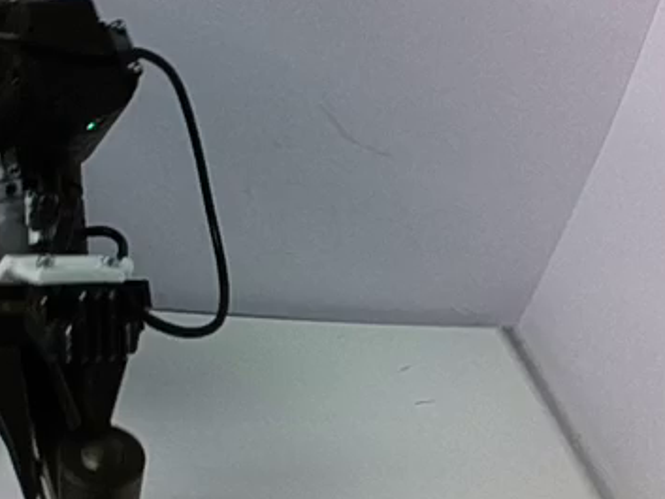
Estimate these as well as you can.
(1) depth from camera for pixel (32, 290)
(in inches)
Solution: I'd say 8.6 in.
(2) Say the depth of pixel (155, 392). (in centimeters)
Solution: That's 70.9 cm.
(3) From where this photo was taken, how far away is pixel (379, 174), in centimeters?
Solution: I'd estimate 81.6 cm.
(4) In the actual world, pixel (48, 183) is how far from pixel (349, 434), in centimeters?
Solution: 53.8 cm or so.
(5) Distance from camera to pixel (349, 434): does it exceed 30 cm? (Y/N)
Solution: Y
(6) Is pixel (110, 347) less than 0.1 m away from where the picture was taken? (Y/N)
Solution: N
